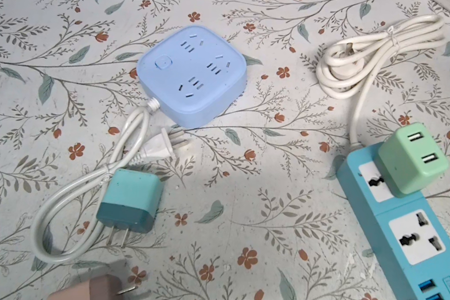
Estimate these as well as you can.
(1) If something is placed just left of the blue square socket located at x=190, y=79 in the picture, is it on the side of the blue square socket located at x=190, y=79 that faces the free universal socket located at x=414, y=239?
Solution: no
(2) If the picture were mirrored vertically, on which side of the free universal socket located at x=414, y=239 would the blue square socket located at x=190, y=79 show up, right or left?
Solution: left
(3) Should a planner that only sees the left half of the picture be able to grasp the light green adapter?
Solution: no
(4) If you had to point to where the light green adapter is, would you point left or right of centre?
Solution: right
